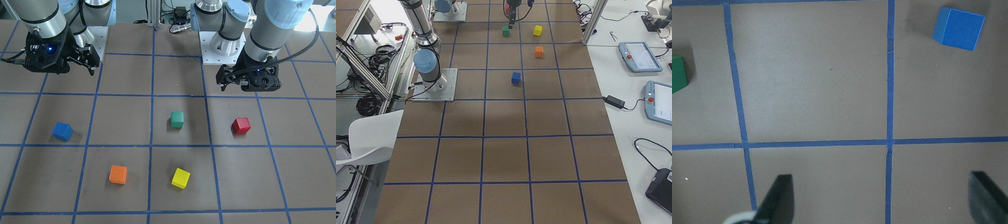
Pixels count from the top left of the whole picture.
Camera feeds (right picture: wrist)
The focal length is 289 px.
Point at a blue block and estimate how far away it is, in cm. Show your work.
Position in the image: (959, 29)
Endpoints: (935, 23), (979, 33)
Apparent span = sqrt((979 - 935)**2 + (33 - 23)**2) = 45 px
True span ~ 6.4 cm
Depth = focal length * true span / apparent span = 289 * 6.4 / 45 = 41.1 cm
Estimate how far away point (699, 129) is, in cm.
48.5
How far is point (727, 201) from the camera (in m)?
0.525
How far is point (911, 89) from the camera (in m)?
0.467
